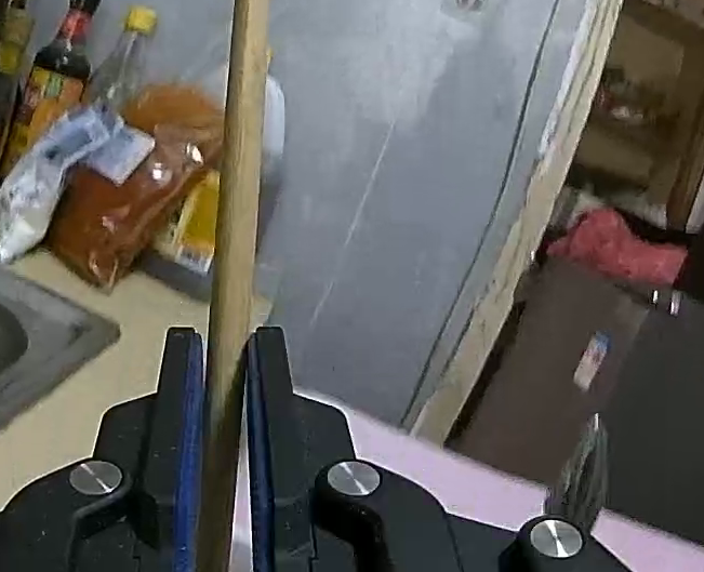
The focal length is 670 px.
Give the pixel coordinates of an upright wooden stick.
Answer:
(240, 143)

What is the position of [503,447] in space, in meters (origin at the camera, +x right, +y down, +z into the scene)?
(0.344, 0.361, 1.430)

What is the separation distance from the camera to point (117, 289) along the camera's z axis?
56.0cm

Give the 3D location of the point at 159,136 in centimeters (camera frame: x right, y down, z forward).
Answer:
(-17.4, -13.5, 57.4)

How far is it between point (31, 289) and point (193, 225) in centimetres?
17.1

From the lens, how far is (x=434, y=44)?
2.150 ft

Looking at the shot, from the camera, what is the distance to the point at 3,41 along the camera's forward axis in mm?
540

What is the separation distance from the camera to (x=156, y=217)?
56.9 centimetres

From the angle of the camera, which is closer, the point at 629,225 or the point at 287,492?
the point at 287,492

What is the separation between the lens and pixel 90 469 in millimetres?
81

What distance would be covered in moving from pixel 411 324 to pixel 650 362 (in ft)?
1.987

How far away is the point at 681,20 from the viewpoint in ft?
5.897

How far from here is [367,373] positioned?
0.740 metres

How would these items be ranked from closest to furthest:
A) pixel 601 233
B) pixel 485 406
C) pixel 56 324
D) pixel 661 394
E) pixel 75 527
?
pixel 75 527
pixel 56 324
pixel 661 394
pixel 485 406
pixel 601 233

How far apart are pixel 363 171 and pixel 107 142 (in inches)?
10.48

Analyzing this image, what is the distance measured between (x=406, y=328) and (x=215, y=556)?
619 mm

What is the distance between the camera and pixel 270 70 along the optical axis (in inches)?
26.11
